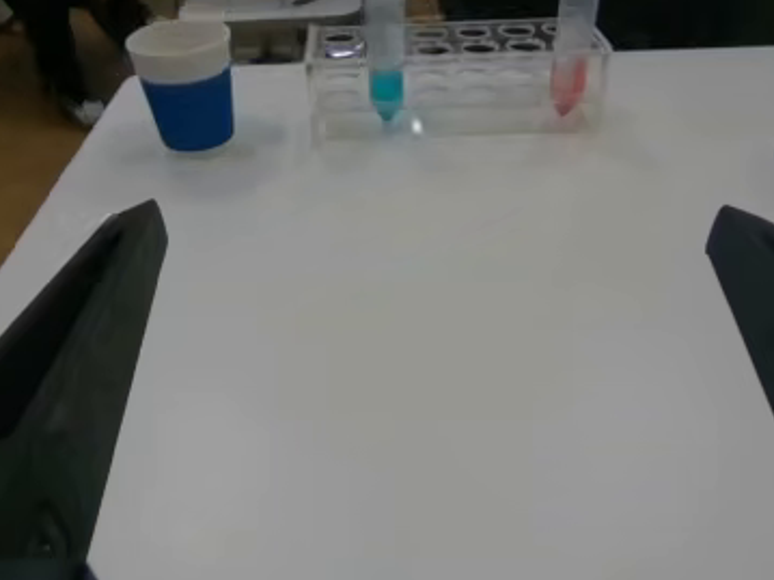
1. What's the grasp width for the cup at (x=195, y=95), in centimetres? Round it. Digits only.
6
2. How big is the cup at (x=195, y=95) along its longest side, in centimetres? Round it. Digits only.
10
